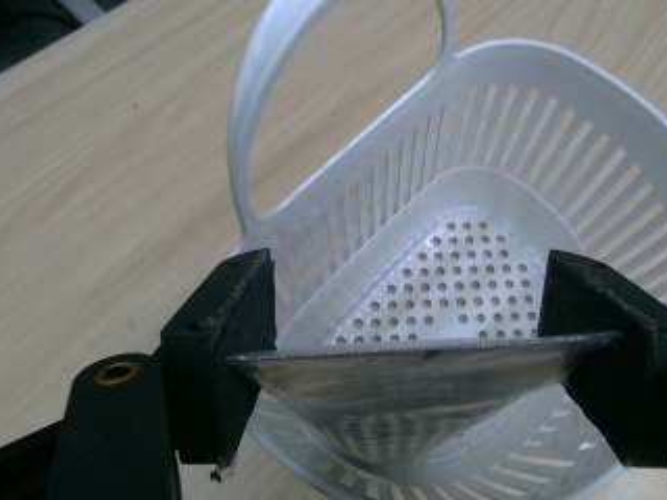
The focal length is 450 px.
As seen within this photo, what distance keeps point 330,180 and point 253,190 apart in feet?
0.40

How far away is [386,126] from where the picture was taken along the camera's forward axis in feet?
0.49

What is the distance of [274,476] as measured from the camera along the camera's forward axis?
196 millimetres

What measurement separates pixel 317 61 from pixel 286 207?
0.643ft

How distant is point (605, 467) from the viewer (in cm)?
8.2

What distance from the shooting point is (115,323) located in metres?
0.23

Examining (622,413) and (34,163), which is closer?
(622,413)

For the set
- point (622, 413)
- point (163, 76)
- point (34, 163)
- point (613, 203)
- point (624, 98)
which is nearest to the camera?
point (622, 413)

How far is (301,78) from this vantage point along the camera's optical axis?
0.29 m

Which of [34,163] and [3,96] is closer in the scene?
[34,163]

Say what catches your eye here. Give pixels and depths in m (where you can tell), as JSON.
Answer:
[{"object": "loop handle", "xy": [244, 113], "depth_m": 0.100}, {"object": "thin shiny metal plate", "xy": [407, 380]}]

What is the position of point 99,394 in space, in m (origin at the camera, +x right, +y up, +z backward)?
(-0.032, -0.020, -0.065)

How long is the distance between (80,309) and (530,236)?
0.755ft

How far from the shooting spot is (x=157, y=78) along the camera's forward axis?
29.8cm

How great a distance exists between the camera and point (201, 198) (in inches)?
10.15

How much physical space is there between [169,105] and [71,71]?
0.245 ft

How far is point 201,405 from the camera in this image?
0.07 metres

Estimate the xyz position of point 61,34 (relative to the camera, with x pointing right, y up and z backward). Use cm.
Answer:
(-71.6, 57.1, -124.9)
